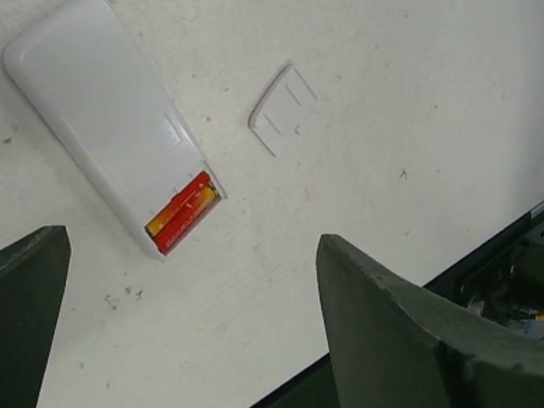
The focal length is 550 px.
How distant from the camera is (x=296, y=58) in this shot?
1.095ft

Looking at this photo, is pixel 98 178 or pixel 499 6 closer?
pixel 98 178

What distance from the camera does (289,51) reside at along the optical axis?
32.9cm

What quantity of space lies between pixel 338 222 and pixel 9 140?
23.1 cm

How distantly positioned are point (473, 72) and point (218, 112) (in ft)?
0.861

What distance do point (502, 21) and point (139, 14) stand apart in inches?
13.70

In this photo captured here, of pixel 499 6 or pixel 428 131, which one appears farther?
pixel 499 6

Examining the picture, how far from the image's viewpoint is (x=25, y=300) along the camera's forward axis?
11.3 centimetres

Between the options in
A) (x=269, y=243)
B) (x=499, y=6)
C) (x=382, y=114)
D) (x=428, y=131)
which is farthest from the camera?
(x=499, y=6)

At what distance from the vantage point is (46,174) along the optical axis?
0.244 m

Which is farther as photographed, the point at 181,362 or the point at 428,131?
the point at 428,131

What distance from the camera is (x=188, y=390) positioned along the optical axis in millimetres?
329

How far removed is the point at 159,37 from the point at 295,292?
19.1cm

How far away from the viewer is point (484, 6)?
461 mm

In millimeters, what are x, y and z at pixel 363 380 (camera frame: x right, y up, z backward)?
(17, -33, -108)

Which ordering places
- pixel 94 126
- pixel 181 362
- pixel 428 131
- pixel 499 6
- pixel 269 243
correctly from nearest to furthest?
pixel 94 126 < pixel 181 362 < pixel 269 243 < pixel 428 131 < pixel 499 6

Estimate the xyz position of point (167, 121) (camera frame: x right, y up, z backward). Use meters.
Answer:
(-0.051, 0.040, -0.263)

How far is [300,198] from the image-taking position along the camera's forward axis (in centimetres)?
36.1

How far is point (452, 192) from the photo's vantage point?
48.1 cm

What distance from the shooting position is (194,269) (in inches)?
12.36

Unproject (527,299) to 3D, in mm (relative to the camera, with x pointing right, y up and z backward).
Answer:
(238, -89, -548)

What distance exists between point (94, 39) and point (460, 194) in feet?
1.170

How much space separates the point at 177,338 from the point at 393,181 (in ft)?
0.667
